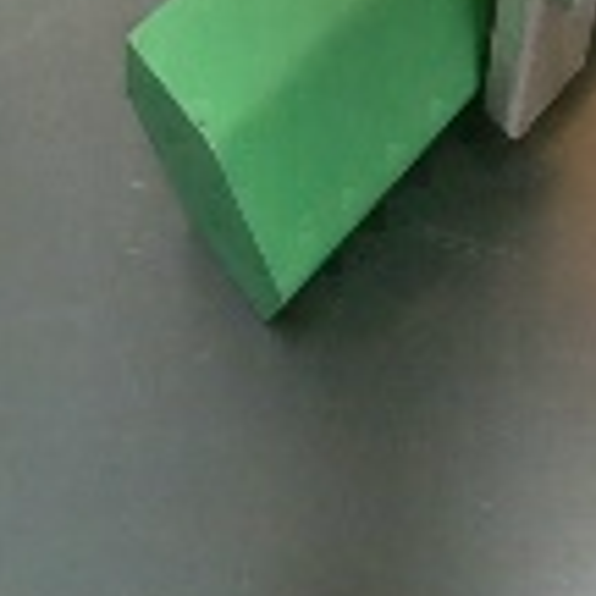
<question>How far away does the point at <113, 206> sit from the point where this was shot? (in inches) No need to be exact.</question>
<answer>6 inches</answer>
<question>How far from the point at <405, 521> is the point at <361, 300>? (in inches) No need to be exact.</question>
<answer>1 inch</answer>
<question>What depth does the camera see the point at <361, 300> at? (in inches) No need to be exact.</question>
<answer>6 inches</answer>
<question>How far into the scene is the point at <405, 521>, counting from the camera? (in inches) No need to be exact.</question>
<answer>5 inches</answer>
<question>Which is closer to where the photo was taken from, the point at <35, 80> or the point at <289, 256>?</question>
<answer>the point at <289, 256></answer>
